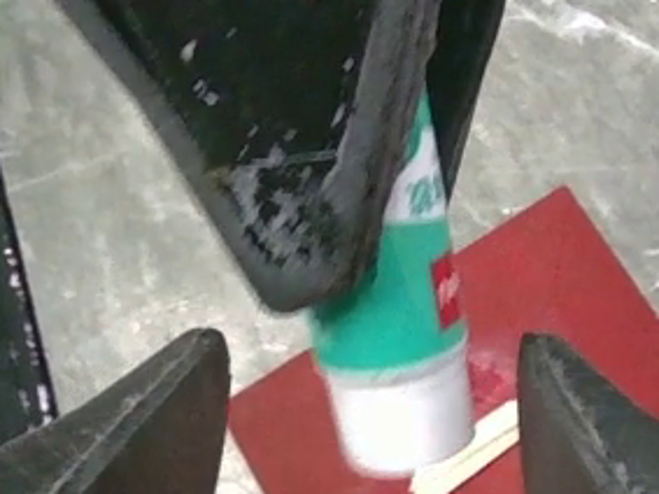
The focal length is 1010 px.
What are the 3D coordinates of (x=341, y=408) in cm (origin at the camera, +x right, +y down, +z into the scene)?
(0.2, 2.0, 12.5)

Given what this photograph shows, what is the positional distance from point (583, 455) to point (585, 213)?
0.31 meters

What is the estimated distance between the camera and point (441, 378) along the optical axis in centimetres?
12.1

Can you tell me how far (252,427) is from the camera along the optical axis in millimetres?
407

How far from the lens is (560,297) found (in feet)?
1.27

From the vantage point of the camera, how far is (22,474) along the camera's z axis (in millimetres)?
95

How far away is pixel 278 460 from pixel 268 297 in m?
0.30

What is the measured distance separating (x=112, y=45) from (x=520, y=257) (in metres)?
0.30

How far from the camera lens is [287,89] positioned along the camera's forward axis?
103 millimetres

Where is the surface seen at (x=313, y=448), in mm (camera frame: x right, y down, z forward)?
(-6, 79, 399)

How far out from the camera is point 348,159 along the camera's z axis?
0.10 m

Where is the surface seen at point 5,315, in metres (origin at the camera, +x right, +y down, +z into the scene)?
(-0.140, 0.030, 0.453)

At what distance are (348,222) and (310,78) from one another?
0.02 metres

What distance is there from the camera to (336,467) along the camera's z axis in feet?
1.29

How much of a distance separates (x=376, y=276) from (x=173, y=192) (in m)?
0.34

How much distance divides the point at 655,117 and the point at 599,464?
0.33m

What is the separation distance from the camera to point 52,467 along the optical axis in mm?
97

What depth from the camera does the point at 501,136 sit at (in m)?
0.41
